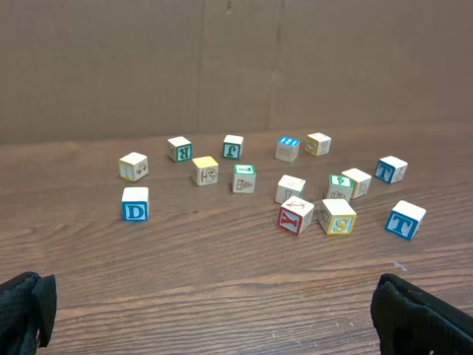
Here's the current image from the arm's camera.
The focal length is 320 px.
**How far is the pale block at (296, 210) displaced sideways from the gripper fingers? In centimeters, please.**
I'd say 10.9 cm right.

**How far ahead, along the approach direction, is the pale block at (296, 210) from the gripper fingers? In centimeters, please.**
Roughly 24.4 cm.

